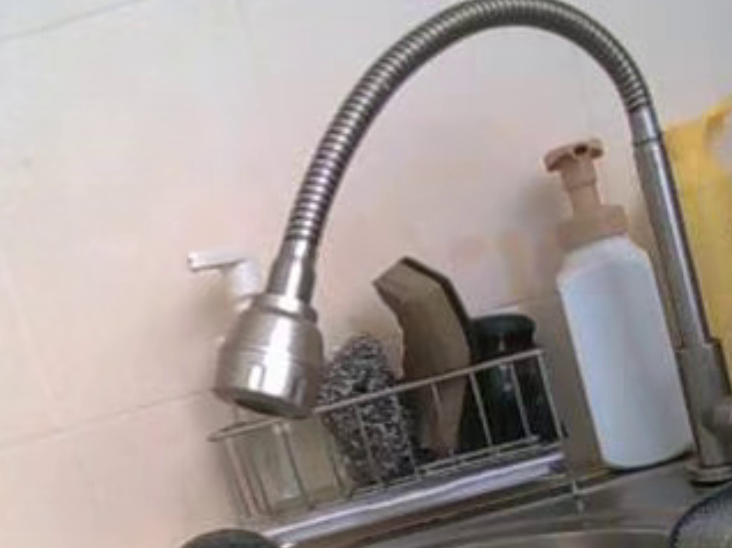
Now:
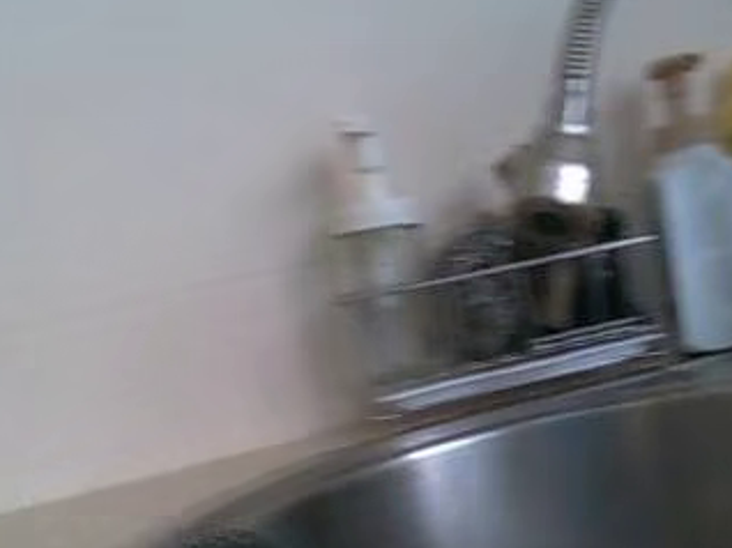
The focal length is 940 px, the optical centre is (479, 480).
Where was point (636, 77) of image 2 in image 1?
[542, 166]
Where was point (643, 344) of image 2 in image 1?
[542, 465]
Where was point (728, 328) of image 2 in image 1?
[648, 443]
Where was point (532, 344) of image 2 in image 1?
[423, 469]
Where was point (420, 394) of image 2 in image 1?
[307, 527]
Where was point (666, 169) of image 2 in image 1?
[571, 269]
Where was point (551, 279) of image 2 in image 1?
[438, 400]
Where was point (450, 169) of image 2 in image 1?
[350, 282]
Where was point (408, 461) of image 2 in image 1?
out of view
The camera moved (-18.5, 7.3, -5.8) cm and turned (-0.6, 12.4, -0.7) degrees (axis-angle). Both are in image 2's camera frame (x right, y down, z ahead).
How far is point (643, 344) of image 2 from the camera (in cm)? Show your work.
In image 1: (542, 465)
Lens distortion: small
Corrected for the turn = (542, 465) rotated by (0.6, -12.4, 0.7) degrees = (338, 454)
Shift in x = 338 - 643 = -305 px
Pixels from centre = 338 - 479 = -141 px
Depth = (focal length * move right - pixels from centre * move ahead) / shift = (940 * (-18.5) - (-141) * (-5.8)) / (-305) = (-17390 - 817.8) / (-305) = -18207.8 / (-305) = 59.7 cm
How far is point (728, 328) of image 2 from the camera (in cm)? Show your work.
In image 1: (648, 443)
Lens distortion: small
Corrected for the turn = (648, 443) rotated by (0.6, -12.4, 0.7) degrees = (443, 435)
Shift in x = 443 - 728 = -285 px
Pixels from centre = 443 - 479 = -36 px
Depth = (focal length * move right - pixels from centre * move ahead) / shift = (940 * (-18.5) - (-36) * (-5.8)) / (-285) = (-17390 - 208.8) / (-285) = -17598.8 / (-285) = 61.8 cm
